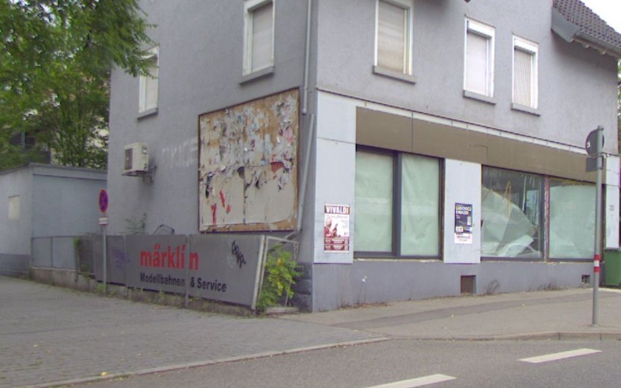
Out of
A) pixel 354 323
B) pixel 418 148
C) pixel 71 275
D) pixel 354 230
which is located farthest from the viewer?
pixel 71 275

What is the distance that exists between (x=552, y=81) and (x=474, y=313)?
786cm

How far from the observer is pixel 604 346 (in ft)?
29.3

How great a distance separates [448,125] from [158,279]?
23.2 ft

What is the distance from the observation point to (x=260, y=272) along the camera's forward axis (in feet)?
38.0

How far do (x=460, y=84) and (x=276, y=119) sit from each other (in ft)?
14.4

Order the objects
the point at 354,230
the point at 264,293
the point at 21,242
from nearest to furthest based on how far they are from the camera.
the point at 264,293, the point at 354,230, the point at 21,242

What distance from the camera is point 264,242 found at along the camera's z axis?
38.3 ft

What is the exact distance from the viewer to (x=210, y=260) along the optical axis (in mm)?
12884

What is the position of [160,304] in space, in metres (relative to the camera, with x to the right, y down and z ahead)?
(-3.16, 2.24, 13.96)

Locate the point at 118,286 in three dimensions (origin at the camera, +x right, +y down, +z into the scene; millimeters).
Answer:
(-4687, 2168, 16227)

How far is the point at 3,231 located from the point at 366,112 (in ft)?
57.2

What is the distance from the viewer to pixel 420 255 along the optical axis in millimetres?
13763

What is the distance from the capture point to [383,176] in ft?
44.0

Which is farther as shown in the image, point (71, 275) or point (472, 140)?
point (71, 275)

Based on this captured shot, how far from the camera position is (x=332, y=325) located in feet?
33.8

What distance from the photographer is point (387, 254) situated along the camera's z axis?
13.2 m

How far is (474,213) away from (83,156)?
17.5m

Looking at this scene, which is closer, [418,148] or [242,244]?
[242,244]

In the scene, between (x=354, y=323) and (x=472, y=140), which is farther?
(x=472, y=140)

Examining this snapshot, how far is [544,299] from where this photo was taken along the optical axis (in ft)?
44.5

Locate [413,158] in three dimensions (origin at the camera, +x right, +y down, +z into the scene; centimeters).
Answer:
(212, -70, 1381)

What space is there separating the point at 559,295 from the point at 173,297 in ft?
27.4
